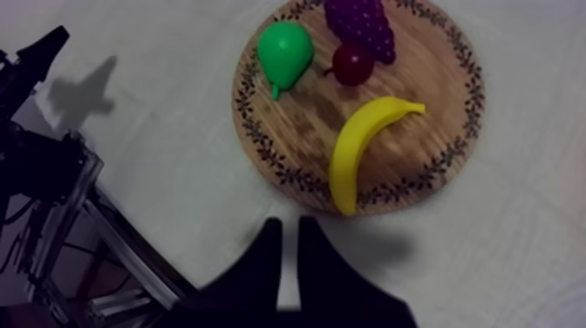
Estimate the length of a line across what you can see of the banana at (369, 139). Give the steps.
Physical size: about 12.8 cm
Endpoints: (331, 196), (398, 97)
Apparent size = sqrt((398 - 331)^2 + (196 - 97)^2) = 120 px
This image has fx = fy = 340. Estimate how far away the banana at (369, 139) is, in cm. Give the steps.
Distance = focal length * physical size / apparent size = 340 * 12.8 / 120 = 36.3 cm
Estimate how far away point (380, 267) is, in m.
0.347
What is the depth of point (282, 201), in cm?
38.3
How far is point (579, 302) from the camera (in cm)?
29.1
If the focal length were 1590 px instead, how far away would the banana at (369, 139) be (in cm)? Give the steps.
Distance = focal length * physical size / apparent size = 1590 * 12.8 / 120 = 169.6 cm
